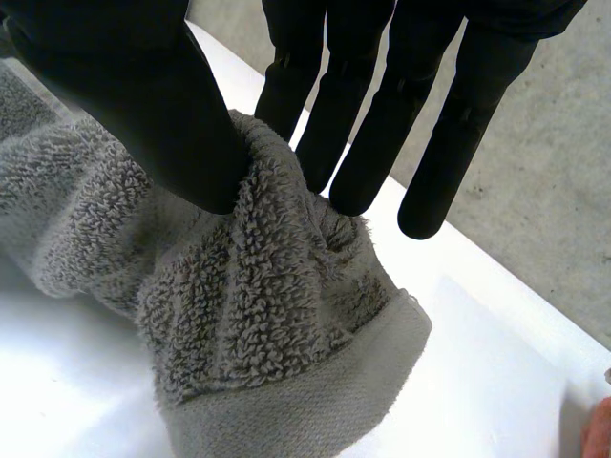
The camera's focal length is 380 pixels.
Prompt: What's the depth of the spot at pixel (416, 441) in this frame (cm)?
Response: Approximately 29.8 centimeters.

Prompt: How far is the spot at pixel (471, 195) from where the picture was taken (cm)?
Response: 63.1 centimeters or so.

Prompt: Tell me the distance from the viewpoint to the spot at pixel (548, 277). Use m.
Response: The camera is 0.596 meters from the spot at pixel (548, 277).

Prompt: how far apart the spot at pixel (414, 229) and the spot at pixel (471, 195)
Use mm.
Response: The distance is about 553 millimeters.

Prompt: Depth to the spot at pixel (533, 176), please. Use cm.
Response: The spot at pixel (533, 176) sits about 57.3 centimeters away.

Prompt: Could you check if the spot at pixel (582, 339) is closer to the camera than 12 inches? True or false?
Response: False

